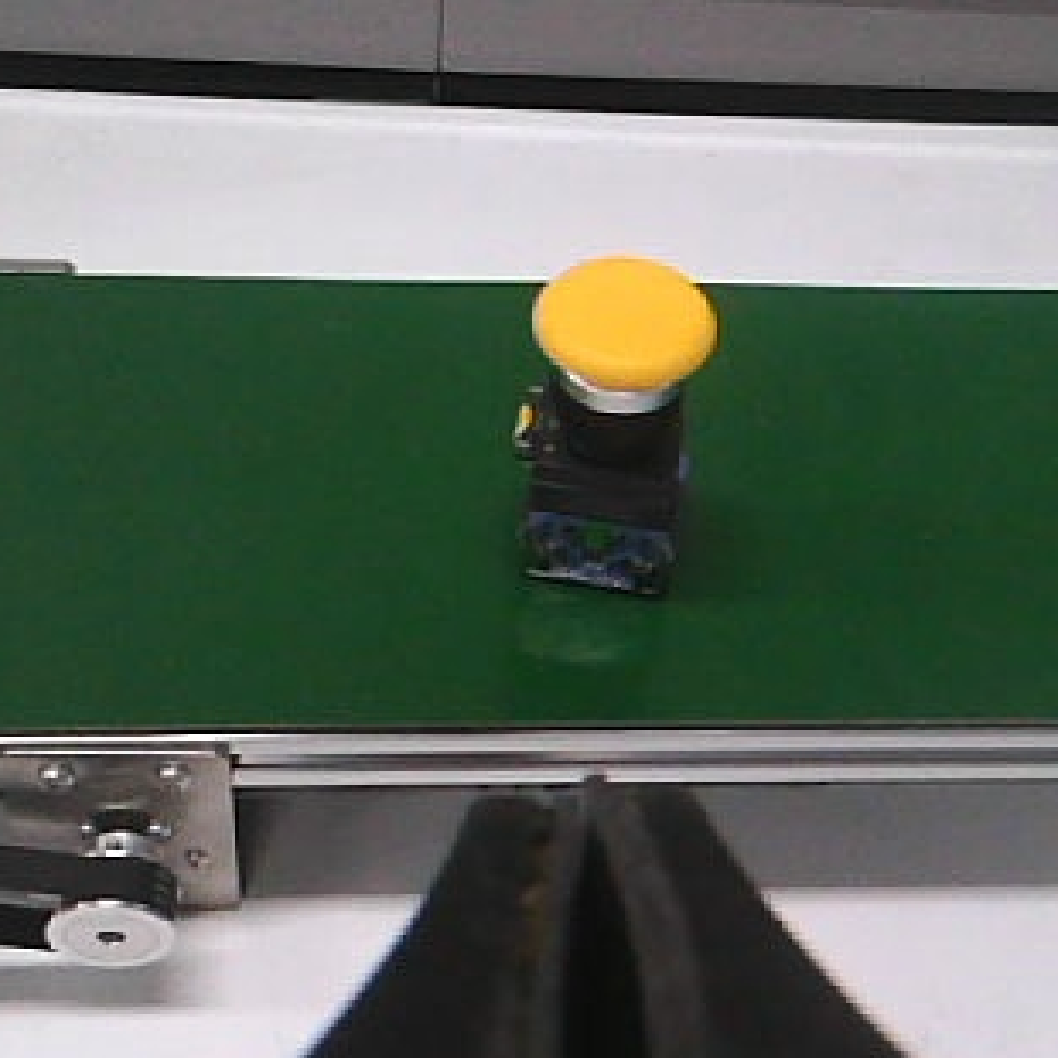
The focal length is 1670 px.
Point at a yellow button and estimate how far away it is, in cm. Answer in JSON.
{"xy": [626, 322], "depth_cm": 33.9}
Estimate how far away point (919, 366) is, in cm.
44.9
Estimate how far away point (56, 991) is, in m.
0.390
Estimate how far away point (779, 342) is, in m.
0.451
